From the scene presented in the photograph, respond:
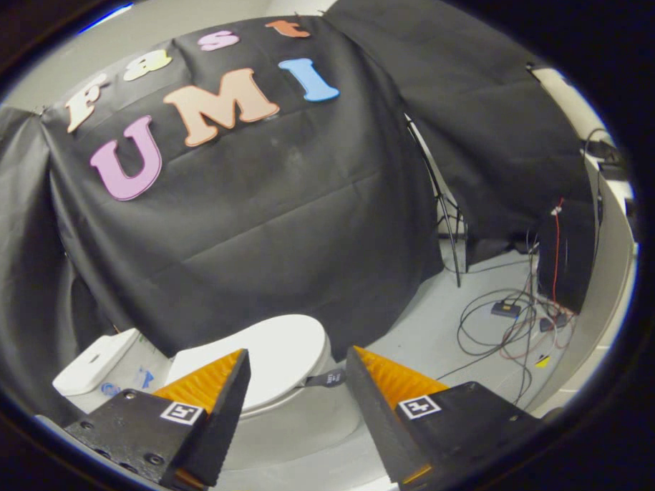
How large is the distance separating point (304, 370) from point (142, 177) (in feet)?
2.572

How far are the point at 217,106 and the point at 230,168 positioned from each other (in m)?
0.307

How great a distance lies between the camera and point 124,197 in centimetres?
52.7

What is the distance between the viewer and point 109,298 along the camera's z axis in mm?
484

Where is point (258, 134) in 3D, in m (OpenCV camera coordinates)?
(-0.216, -0.421, 0.647)

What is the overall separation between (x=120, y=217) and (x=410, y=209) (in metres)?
1.053

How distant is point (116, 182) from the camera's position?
1.678 feet

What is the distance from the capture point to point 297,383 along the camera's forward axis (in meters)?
0.261

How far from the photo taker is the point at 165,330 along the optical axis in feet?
1.909

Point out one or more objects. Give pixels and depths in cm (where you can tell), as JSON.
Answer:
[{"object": "white tank", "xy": [105, 366]}, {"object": "small black box", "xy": [505, 309]}, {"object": "small dark strap", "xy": [328, 378], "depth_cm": 24.9}, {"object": "bowl", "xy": [295, 423]}]

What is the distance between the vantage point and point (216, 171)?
61.6 cm

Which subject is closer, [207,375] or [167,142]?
[207,375]

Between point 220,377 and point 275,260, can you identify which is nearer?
point 220,377

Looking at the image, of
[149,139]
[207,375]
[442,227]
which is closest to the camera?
[207,375]

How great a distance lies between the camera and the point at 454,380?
0.401m

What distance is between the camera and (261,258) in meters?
0.666

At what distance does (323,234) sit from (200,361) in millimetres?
554

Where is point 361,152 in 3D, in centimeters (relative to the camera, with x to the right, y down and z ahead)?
(12.7, -37.0, 73.5)
